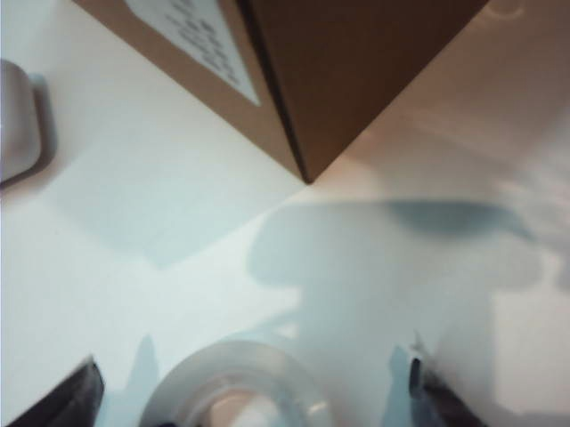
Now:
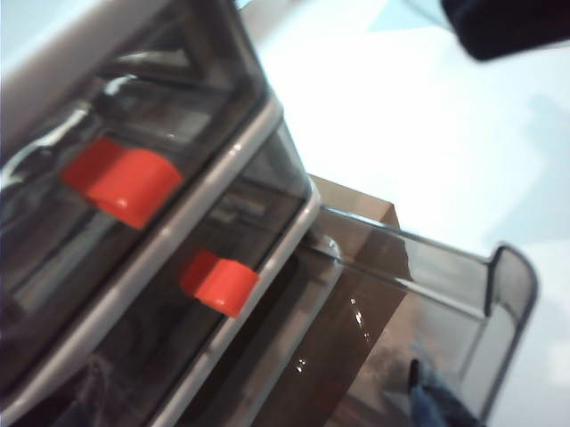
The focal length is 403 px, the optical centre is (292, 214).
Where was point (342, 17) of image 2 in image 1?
out of view
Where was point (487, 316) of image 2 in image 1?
out of view
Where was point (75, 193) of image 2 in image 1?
out of view
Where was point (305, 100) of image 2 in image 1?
out of view
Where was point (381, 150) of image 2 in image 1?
out of view
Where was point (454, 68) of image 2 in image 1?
out of view
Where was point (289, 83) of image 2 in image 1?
out of view
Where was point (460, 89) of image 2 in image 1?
out of view
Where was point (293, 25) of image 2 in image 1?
out of view
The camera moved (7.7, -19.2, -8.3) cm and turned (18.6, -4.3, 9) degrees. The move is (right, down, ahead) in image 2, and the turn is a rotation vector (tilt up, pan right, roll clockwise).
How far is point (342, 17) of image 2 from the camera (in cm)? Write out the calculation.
Same point in image 1: out of view, so can't triangulate
Estimated depth ≈ 56.1 cm
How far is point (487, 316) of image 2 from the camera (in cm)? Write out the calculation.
Same point in image 1: out of view, so can't triangulate
Estimated depth ≈ 25.6 cm
